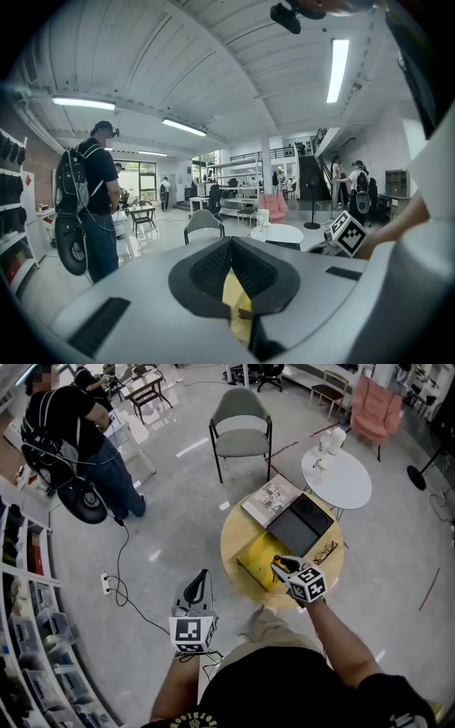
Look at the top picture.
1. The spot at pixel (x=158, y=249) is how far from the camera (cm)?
165
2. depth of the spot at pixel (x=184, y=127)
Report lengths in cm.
222
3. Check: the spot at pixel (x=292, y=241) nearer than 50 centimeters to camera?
Nope.
